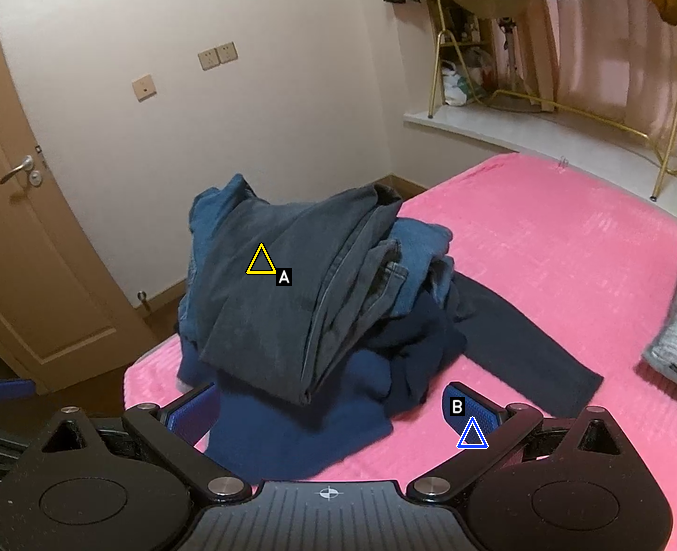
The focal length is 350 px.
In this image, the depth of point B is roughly 9.8 cm.
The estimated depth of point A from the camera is 36.9 cm.
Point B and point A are 30.7 cm apart.
